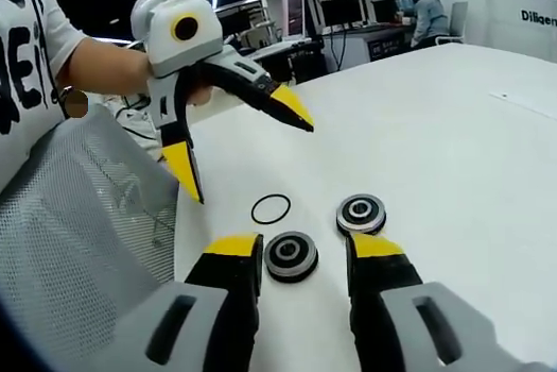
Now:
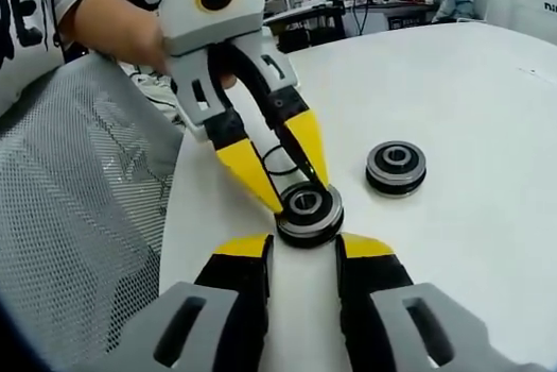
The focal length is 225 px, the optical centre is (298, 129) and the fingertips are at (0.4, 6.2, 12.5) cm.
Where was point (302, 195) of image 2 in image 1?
[285, 244]
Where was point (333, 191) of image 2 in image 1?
[310, 240]
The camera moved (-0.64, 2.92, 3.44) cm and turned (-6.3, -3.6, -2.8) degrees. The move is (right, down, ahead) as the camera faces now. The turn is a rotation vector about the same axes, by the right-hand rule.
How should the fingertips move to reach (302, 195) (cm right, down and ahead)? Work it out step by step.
Match in image 1: (285, 244)
Lens distortion: too large to triangulate
Depth by eye ≈ 13.1 cm
Right of the camera = (x - centre x) · depth / focal length = (302 - 298) · 13.1 / 225 = 0.2 cm
Down from the camera = (y - centre y) · depth / focal length = (195 - 129) · 13.1 / 225 = 3.8 cm
From the fingertips = (right, down, depth) - fingertips = (0.2, 3.8, 13.1) - (0.4, 6.2, 12.5) = (-0.2, -2.4, 0.6) cm
Is that point where the fingertips would close? no
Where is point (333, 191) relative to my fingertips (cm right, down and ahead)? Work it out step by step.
Match in image 1: (310, 240)
Lens distortion: too large to triangulate
Depth by eye ≈ 13.1 cm
Right of the camera ≈ 2.1 cm
Down from the camera ≈ 3.8 cm
From the fingertips = (right, down, depth) - fingertips = (2.1, 3.8, 13.1) - (0.4, 6.2, 12.5) = (1.7, -2.4, 0.6) cm
Is that point where the fingertips would close? no
